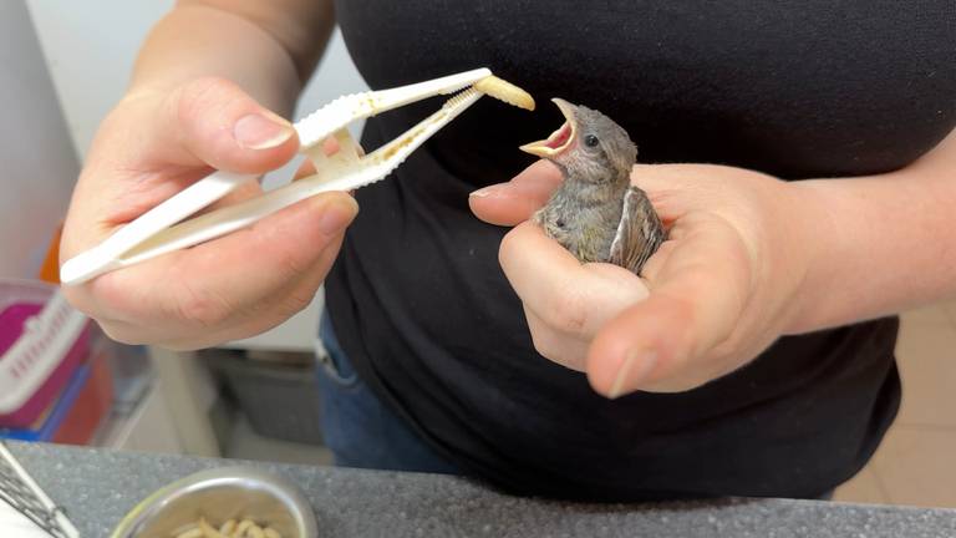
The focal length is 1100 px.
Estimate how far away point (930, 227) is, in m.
0.333
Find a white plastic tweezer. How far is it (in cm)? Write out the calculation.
Pixel: (250, 211)
Endpoints: (60, 278), (489, 72)
Apparent span = √((489 - 60)² + (278 - 72)²) = 476 px
Actual span ≈ 12.5 cm
Distance from the camera = focal length × actual span / apparent span = 1100 × 12.5 / 476 = 28.9 cm
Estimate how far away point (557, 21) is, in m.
0.324
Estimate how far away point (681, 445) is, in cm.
36.4
